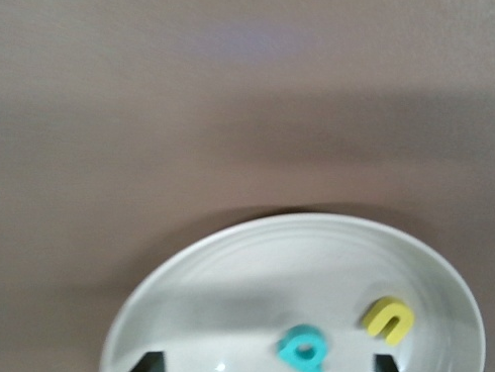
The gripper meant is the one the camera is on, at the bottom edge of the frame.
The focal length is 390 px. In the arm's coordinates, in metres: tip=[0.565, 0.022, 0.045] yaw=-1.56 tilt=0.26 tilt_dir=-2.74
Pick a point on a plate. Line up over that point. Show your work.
Plate: at (218, 305)
Where the gripper would land: (267, 304)
Gap right in the image ≈ -0.026 m
Gap up in the image ≈ 0.001 m
Image right, in the arm's axes = (cos(yaw), sin(yaw)) = (cos(-1.56), sin(-1.56)) = (0.011, -1.000)
Image up, in the arm's axes = (-sin(yaw), cos(yaw)) = (1.000, 0.011)
Move = gap right × image right + gap up × image up = -0.026 × (0.011, -1.000) + 0.001 × (1.000, 0.011) = (0.001, 0.026) m
New position = tip + move = (0.565, 0.022) + (0.001, 0.026) = (0.566, 0.048) m
Distance to move = √(0.001² + 0.026²) = 0.026 m
Lined up before the move (within 0.02 m)? 0.026 ≥ 0.02, so no
